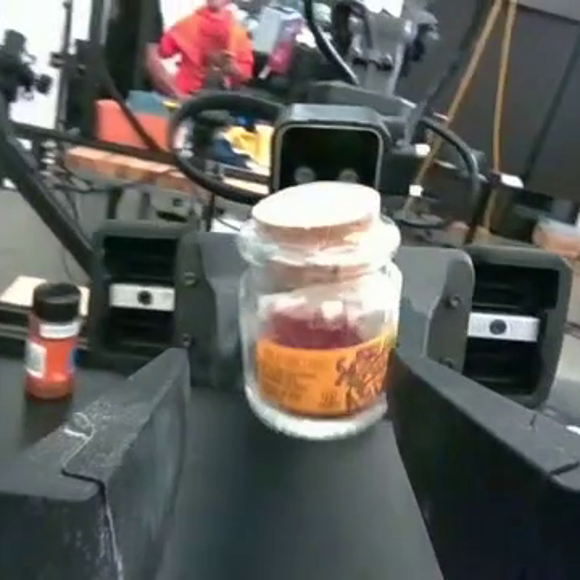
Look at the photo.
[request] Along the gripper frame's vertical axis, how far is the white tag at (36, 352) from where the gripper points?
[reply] down by 6.7 inches
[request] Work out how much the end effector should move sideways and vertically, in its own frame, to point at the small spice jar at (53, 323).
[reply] left by 7.3 inches, then down by 5.5 inches
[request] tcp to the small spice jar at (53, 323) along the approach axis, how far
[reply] 12.9 inches
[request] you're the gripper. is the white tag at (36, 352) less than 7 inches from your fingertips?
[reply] no
